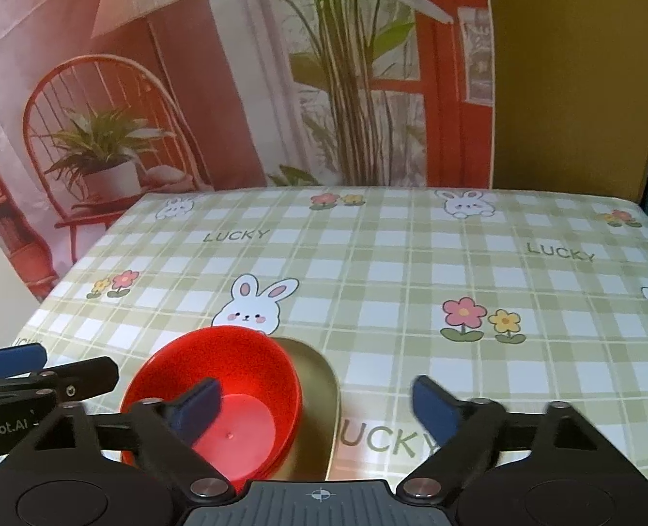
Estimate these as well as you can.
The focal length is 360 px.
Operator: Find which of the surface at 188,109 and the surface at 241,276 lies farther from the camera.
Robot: the surface at 188,109
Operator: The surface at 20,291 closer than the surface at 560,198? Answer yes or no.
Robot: no
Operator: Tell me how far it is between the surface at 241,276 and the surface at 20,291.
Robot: approx. 109.1 cm
